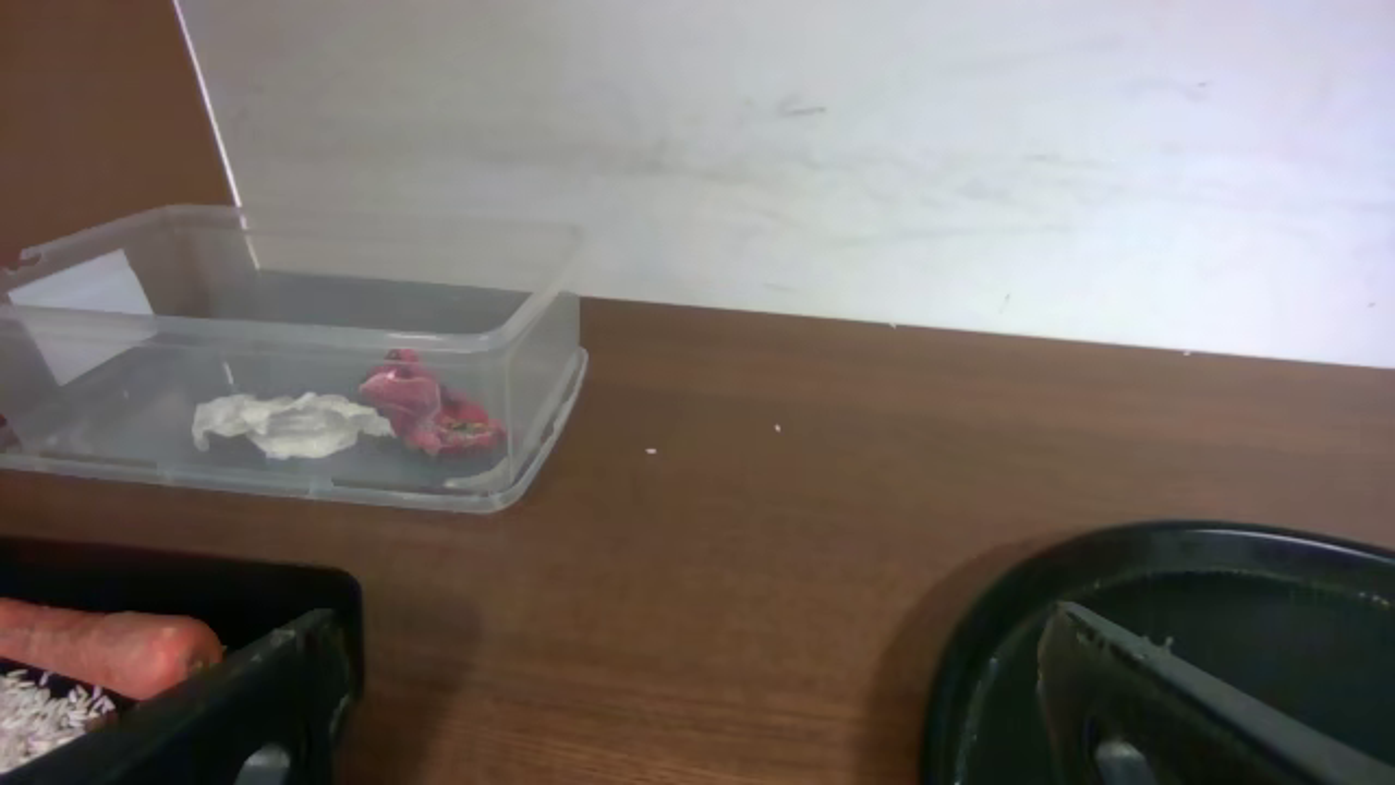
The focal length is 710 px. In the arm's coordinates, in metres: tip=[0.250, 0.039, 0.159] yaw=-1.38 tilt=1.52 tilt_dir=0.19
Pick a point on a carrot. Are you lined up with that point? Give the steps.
Carrot: pixel (134, 653)
Spot straight below the gripper: below the picture
Gap right in the picture ~ -0.203 m
Gap up in the picture ~ 0.113 m
Picture right, in the arm's axes = (cos(yaw), sin(yaw)) = (cos(-1.38), sin(-1.38)) = (0.190, -0.982)
Picture up, in the arm's axes = (-sin(yaw), cos(yaw)) = (0.982, 0.190)
Move = gap right * picture right + gap up * picture up = -0.203 * (0.190, -0.982) + 0.113 * (0.982, 0.190) = (0.072, 0.221) m
Target = tip + move = (0.250, 0.039) + (0.072, 0.221) = (0.322, 0.260) m
Distance to move = sqrt(0.072**2 + 0.221**2) = 0.232 m
Lined up (within 0.02 m)? 0.232 >= 0.02, so no
